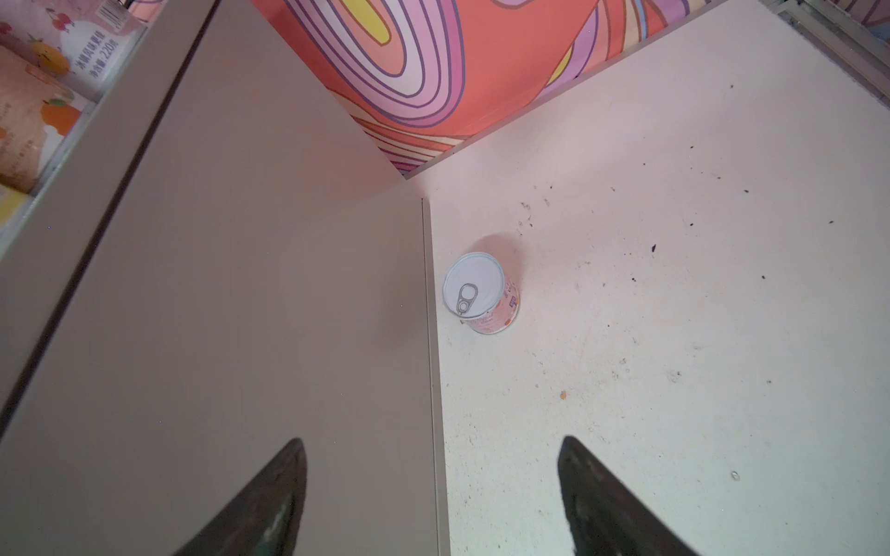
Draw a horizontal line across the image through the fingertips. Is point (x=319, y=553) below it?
yes
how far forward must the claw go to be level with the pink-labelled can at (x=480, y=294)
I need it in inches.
9.1 in
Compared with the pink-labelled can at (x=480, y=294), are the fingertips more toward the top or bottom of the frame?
bottom
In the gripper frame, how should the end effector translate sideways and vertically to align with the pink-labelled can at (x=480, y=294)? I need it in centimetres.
right by 6.1 cm / down by 8.0 cm
